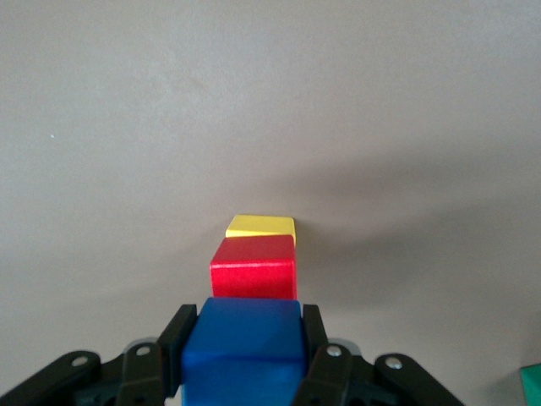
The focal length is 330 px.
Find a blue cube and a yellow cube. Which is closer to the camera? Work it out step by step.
Blue cube: pixel (243, 346), depth: about 13.1 cm
Yellow cube: pixel (261, 226), depth: about 24.5 cm
Depths: 13.1 < 24.5
Answer: blue cube
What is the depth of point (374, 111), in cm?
25.6
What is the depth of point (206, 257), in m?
0.29
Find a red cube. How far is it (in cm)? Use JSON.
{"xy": [254, 266], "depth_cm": 18.1}
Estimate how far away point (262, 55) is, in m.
0.25
